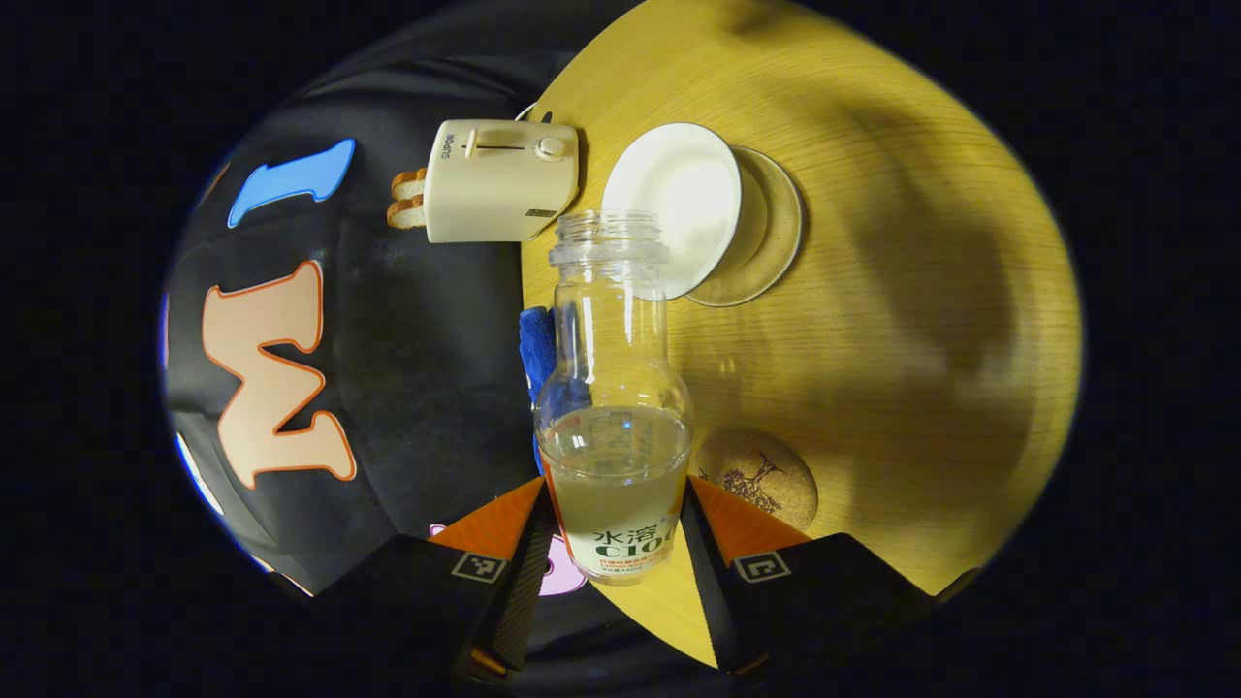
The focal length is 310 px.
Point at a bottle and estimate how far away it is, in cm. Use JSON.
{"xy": [614, 408], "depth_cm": 9.3}
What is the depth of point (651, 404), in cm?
9.5
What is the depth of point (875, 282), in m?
0.091
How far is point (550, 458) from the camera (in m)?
0.099
